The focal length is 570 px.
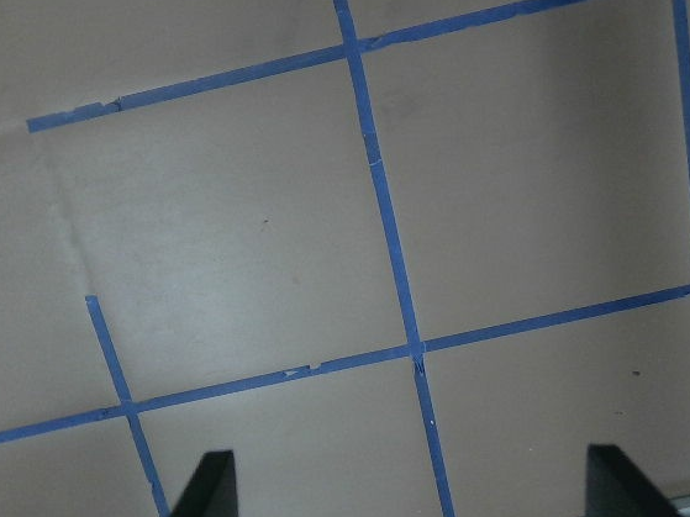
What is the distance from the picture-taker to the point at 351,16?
411 millimetres

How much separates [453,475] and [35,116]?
44.5 centimetres

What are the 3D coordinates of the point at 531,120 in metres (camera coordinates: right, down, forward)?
(0.140, -0.104, 0.425)

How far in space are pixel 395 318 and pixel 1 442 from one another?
35.5cm

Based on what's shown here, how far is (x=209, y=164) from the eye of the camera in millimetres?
440

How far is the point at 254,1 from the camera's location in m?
0.411

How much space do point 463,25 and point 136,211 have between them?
0.283 metres

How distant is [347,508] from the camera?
1.676ft

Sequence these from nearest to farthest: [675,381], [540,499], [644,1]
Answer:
[644,1], [675,381], [540,499]

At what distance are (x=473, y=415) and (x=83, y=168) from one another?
37.1cm

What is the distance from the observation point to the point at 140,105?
43.1cm

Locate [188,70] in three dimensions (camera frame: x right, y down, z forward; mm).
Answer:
(-115, -138, 424)

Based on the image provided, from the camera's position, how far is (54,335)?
47.8 cm

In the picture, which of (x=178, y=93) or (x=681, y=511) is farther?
(x=681, y=511)

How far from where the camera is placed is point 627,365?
47.1cm

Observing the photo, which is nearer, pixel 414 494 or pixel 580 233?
pixel 580 233

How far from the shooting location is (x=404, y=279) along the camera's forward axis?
458 mm

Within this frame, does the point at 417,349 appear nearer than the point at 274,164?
No

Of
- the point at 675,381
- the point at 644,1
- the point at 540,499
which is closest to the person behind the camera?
the point at 644,1

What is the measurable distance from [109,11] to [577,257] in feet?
1.300

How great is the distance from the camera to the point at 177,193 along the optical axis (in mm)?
446

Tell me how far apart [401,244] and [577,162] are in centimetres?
14.8

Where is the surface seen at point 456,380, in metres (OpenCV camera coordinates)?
(0.093, 0.102, 0.478)
